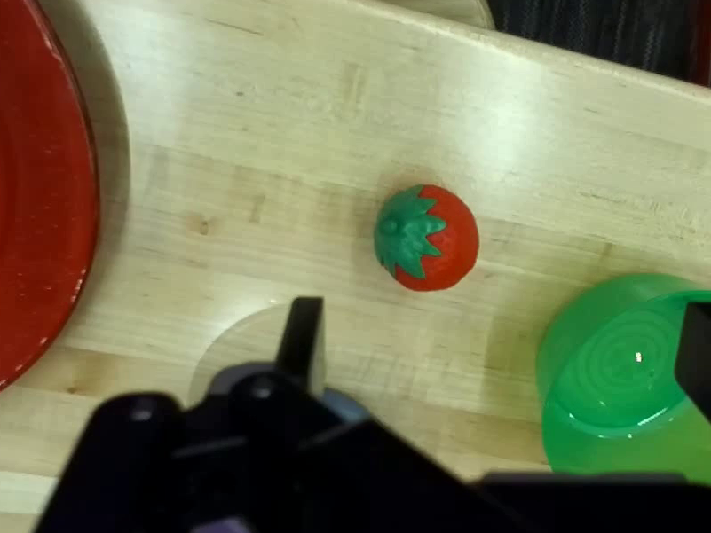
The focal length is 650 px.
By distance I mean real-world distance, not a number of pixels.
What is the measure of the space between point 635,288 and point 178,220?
202mm

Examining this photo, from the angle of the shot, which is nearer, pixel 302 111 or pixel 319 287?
pixel 302 111

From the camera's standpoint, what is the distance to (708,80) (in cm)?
109.7

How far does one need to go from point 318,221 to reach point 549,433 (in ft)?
0.48

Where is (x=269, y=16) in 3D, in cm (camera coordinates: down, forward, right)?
(-9.9, 25.8, -3.4)

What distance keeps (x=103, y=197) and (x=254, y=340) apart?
9.3 cm

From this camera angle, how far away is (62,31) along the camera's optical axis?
25.8cm

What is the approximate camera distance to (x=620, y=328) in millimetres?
315

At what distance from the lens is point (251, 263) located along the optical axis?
298 millimetres

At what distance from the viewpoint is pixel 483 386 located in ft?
1.08

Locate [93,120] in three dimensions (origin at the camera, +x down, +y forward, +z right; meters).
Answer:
(-0.060, 0.271, -0.107)

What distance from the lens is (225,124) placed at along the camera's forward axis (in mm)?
273

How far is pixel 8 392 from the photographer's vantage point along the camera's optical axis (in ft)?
1.05

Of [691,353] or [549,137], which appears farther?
[549,137]

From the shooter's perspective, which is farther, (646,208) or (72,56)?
(646,208)

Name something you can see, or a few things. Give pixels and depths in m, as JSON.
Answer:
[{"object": "strawberry", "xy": [428, 239], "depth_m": 0.252}]

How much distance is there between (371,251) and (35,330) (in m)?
0.15

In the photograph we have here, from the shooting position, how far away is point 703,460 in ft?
1.04
